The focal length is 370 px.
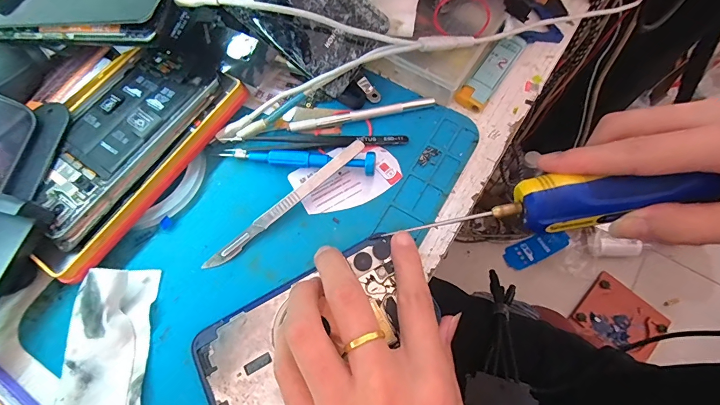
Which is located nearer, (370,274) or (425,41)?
(370,274)

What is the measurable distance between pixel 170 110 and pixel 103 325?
5.89 inches

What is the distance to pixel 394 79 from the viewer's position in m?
0.303

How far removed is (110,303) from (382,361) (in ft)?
0.564

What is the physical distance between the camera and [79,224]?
0.803 ft

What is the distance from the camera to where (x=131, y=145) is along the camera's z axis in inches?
10.27

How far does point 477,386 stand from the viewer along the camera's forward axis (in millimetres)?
390

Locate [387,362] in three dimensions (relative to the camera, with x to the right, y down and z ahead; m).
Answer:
(0.013, 0.076, 0.178)

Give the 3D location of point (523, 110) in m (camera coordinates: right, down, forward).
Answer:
(0.128, -0.072, 0.293)

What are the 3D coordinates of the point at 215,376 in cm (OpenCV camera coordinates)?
(-8.5, 10.2, 21.9)

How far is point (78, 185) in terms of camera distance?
25.3 cm

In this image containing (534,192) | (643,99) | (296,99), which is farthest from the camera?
(643,99)

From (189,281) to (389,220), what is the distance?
139 millimetres

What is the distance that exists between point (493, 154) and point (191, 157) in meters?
0.223

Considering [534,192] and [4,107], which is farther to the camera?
[4,107]

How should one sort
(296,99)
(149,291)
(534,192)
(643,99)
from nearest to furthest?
(534,192) → (149,291) → (296,99) → (643,99)

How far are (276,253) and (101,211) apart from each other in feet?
0.397

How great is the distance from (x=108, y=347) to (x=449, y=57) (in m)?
0.301

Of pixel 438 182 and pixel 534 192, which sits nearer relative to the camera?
pixel 534 192

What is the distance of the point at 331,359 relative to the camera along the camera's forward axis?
0.177 metres

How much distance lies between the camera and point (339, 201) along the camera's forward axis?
10.45 inches

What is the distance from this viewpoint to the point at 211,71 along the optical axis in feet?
0.928

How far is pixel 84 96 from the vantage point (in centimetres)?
28.2
